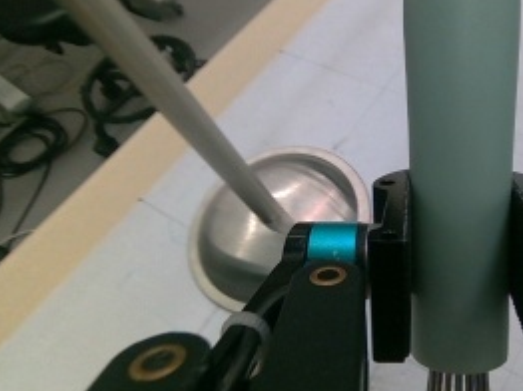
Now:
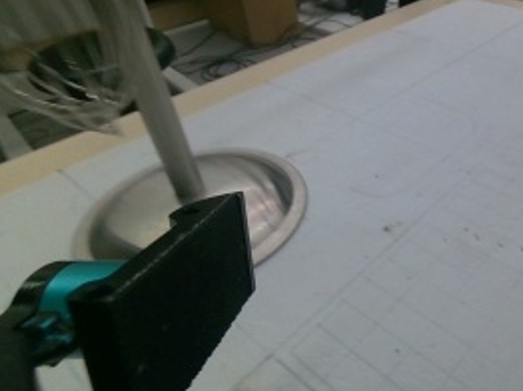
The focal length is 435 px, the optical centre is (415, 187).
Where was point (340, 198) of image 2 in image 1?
hidden
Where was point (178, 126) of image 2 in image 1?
[254, 176]
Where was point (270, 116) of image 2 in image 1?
[301, 99]
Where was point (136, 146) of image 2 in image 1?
[192, 159]
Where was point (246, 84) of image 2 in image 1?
[262, 58]
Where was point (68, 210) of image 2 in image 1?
[170, 241]
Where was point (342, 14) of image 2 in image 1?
out of view
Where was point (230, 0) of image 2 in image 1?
out of view
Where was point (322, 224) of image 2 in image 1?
hidden
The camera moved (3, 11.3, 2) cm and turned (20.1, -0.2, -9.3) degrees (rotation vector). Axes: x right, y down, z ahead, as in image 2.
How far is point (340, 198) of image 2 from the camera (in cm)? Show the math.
In image 1: hidden, so can't triangulate
Depth by eye ≈ 31.2 cm
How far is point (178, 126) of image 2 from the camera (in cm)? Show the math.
In image 1: (254, 176)
Lens distortion: small
With the camera's turn undone = (254, 176) rotated by (-20.1, 0.2, 9.3) degrees = (240, 305)
Disparity in y = 305 - 126 = 179 px
Pixels from centre = 305 - 187 = 118 px
Depth = (focal length * move down - pixels from centre * move ahead) / disparity = (435 * 11.3 - 118 * 2) / 179 = (4915.5 - 236) / 179 = 4679.5 / 179 = 26.1 cm
